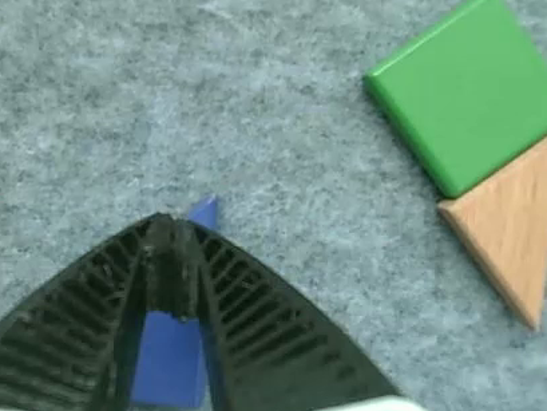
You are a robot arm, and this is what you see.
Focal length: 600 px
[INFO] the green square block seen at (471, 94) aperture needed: 3.6 cm
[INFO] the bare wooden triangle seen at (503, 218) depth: 13.6 cm
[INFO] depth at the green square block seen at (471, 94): 13.6 cm
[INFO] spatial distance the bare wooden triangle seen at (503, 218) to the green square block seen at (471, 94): 2.9 cm
